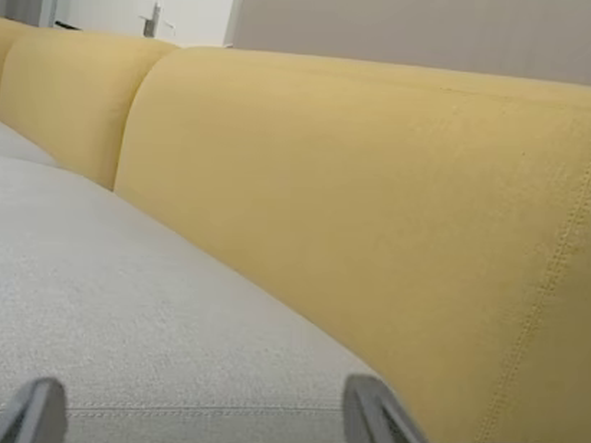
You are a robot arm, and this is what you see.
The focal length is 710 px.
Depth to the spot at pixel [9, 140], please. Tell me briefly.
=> 174.1cm from the camera.
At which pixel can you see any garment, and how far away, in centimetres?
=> I can't spot any garment.
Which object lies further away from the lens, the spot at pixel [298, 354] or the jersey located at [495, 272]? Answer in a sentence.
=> No jersey in view, so I can't say.
